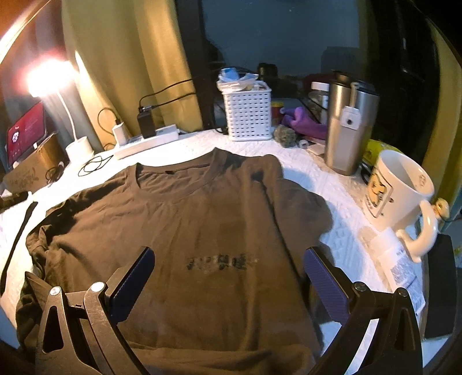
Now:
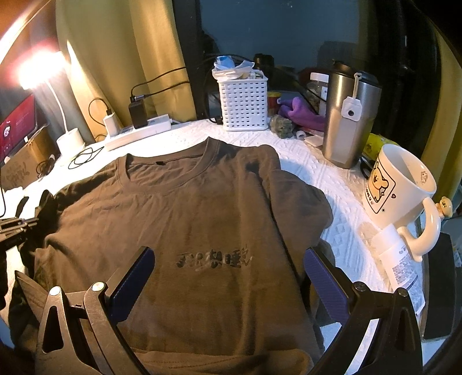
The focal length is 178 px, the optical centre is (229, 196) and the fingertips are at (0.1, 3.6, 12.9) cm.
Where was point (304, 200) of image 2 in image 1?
[306, 207]
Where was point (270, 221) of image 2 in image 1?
[273, 227]
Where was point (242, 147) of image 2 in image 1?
[247, 157]
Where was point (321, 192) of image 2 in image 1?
[322, 199]
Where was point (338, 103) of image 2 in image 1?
[337, 113]
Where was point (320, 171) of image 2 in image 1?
[322, 178]
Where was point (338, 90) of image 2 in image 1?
[337, 100]
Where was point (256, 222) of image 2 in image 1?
[261, 228]
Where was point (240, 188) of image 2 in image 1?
[246, 196]
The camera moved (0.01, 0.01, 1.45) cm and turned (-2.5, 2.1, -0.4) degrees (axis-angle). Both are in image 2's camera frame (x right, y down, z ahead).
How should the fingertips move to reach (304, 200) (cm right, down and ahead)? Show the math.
Same point in image 1: (306, 207)
Lens distortion: small
Without the rotation = (306, 207) rotated by (2.5, -2.1, 0.4) degrees = (298, 200)
Parallax in x = 298 − 304 = -6 px, too small to triangulate
Estimated depth ≈ 17.3 cm
Right of the camera ≈ 7.8 cm
Down from the camera ≈ 0.4 cm
Offset = (right, down, depth) − fingertips = (7.8, 0.4, 17.3) − (0.1, 3.6, 12.9) = (7.7, -3.2, 4.4) cm
Would the fingertips close on that exact spot? no
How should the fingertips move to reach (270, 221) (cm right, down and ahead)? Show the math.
Same point in image 1: (273, 227)
Lens distortion: small
Without the rotation = (273, 227) rotated by (2.5, -2.1, 0.4) degrees = (266, 219)
Parallax in x = 266 − 270 = -4 px, too small to triangulate
Estimated depth ≈ 16.2 cm
Right of the camera = (x − centre x) × depth / focal length = (270 − 229) × 16.2 / 178 = 3.7 cm
Down from the camera = (y − centre y) × depth / focal length = (221 − 196) × 16.2 / 178 = 2.3 cm
Offset = (right, down, depth) − fingertips = (3.7, 2.3, 16.2) − (0.1, 3.6, 12.9) = (3.6, -1.3, 3.3) cm
Would the fingertips close on that exact spot? no
